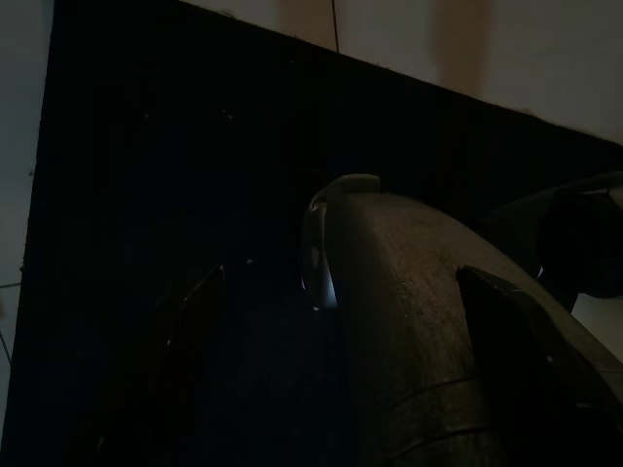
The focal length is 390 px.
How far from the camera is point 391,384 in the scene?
106 mm

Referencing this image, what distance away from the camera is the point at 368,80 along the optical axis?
555 millimetres

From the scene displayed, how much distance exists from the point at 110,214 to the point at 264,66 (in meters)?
0.280

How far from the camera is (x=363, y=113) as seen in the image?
556mm

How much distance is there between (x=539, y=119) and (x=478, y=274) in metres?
0.695

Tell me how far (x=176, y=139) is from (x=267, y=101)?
0.424 feet

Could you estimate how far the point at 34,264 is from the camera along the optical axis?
50.3cm

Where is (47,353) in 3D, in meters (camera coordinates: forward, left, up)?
(0.525, 0.355, -0.155)

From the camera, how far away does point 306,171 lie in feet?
1.838

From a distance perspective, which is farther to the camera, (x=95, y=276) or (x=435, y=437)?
(x=95, y=276)

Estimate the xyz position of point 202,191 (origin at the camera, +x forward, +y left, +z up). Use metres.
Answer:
(0.524, 0.145, 0.063)

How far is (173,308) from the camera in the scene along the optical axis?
85 mm

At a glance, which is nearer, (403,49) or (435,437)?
(435,437)

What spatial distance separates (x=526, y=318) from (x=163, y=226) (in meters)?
0.506

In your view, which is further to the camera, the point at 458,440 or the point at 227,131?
the point at 227,131

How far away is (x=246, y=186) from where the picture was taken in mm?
536

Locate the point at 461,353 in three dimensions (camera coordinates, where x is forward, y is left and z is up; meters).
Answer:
(0.104, -0.040, -0.031)

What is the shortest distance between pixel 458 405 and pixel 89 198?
0.527 m

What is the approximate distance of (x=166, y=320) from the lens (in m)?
0.081

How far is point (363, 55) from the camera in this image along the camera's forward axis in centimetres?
54.8

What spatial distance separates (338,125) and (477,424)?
1.650 ft
